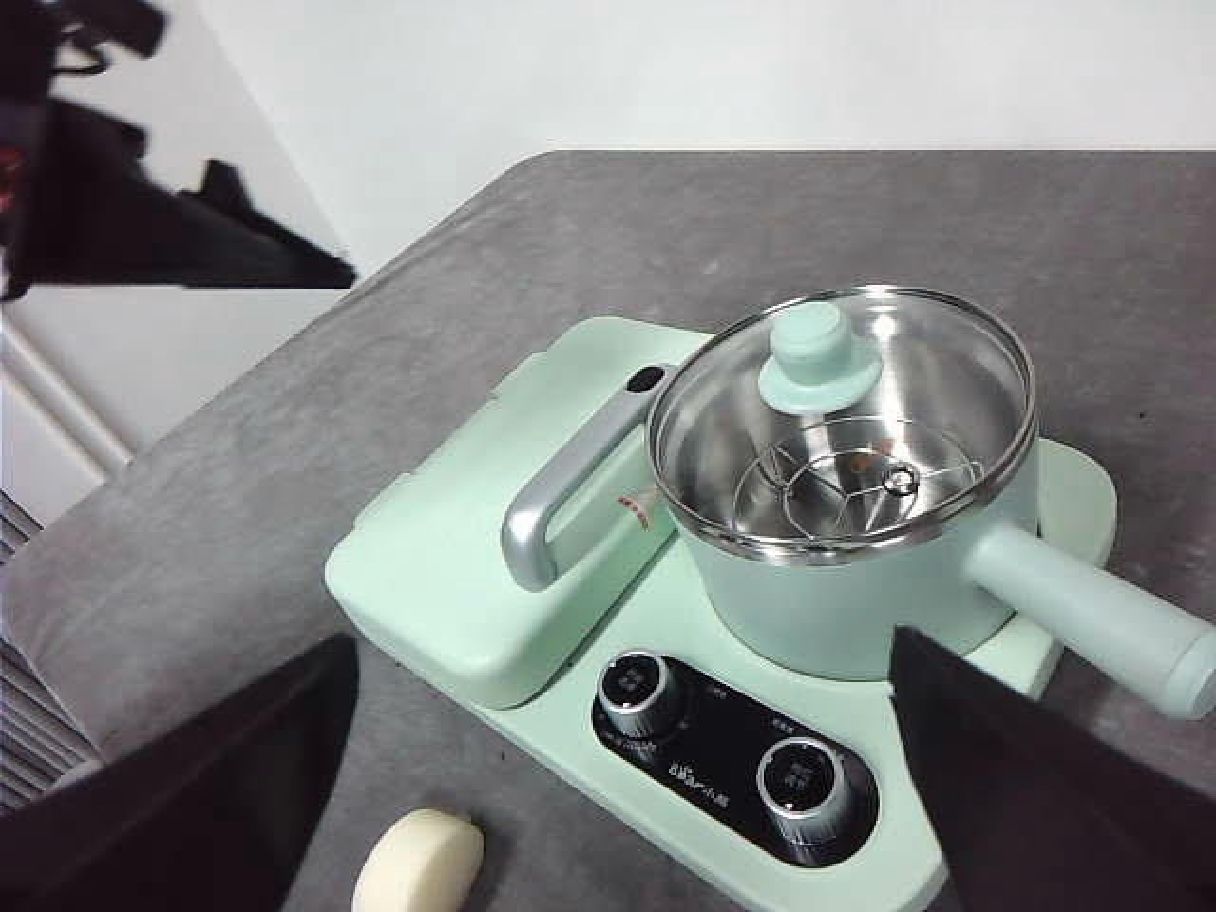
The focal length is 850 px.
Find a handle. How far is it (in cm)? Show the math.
Location: (1150, 645)
Edges: (1078, 651), (1125, 582)
Size in pixels = sqrt((1125 - 1078)^2 + (651 - 582)^2) = 83 px
True size: about 2.7 cm
Depth = focal length * true size / size in pixels = 850 * 2.7 / 83 = 27.7 cm
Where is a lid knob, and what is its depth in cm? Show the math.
Location: (821, 369)
Edges: (819, 303), (819, 413)
Size in pixels = 413 - 303 = 110 px
True size: about 4.2 cm
Depth = focal length * true size / size in pixels = 850 * 4.2 / 110 = 32.5 cm
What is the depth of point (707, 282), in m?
0.743
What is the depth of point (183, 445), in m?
0.839
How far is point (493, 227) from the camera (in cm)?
98.9
